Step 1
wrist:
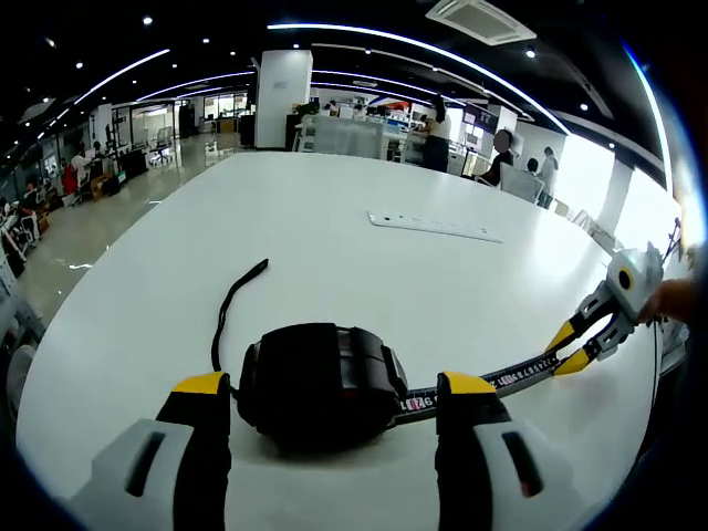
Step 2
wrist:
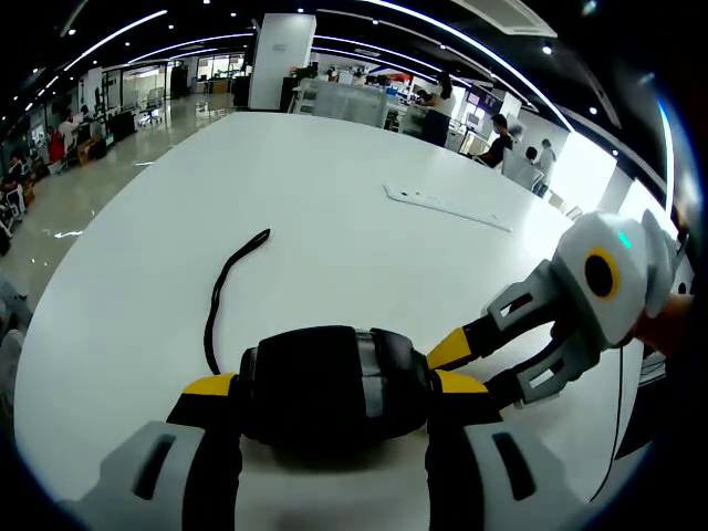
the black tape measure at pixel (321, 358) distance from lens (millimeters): 74
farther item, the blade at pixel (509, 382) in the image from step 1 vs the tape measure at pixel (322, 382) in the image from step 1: blade
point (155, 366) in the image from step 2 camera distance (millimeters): 116
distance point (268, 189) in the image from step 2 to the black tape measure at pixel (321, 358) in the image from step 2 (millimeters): 280
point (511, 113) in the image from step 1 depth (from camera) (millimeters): 3766
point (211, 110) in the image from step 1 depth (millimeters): 4328
